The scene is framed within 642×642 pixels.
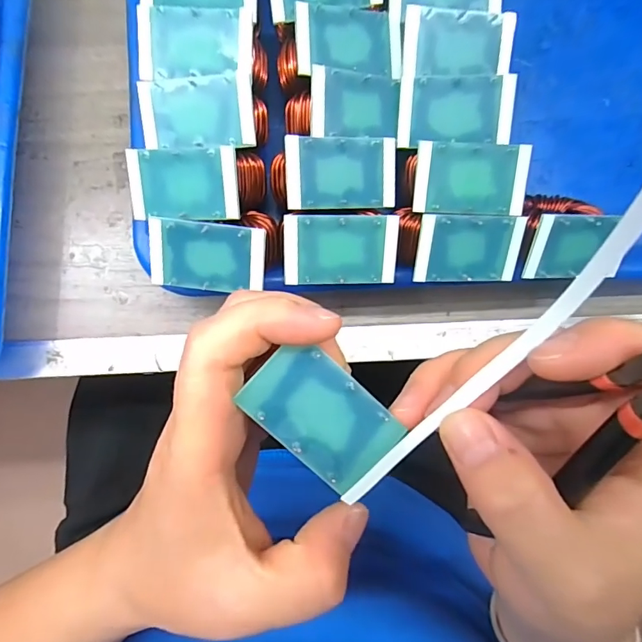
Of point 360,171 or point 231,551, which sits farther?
point 360,171

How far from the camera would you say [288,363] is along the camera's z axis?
0.457ft

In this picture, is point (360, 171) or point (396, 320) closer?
point (360, 171)

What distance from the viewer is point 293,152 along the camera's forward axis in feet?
0.62

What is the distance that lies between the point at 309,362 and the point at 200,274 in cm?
8.3

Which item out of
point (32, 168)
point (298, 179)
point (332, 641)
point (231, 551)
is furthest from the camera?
point (32, 168)

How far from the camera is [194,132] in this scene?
0.644ft

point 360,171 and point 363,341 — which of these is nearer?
point 360,171

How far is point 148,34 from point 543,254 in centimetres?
20.0

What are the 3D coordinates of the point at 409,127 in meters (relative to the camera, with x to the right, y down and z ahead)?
(0.041, -0.088, 0.205)

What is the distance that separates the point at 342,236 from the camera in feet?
0.64

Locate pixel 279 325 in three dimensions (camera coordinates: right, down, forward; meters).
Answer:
(-0.012, 0.001, 0.127)

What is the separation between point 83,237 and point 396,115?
178 millimetres

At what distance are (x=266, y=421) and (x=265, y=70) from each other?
0.592ft

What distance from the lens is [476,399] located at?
13.2 cm

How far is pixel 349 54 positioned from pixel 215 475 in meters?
0.18

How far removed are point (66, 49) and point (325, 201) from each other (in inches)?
7.19

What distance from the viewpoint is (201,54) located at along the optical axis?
0.643 feet

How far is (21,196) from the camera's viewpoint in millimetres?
246

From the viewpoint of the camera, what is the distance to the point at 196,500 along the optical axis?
134mm

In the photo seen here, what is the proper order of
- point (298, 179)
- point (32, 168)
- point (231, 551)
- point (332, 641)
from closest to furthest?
point (231, 551)
point (298, 179)
point (332, 641)
point (32, 168)

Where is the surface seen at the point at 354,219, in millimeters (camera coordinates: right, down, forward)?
(14, -44, 192)

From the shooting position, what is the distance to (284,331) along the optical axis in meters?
0.13
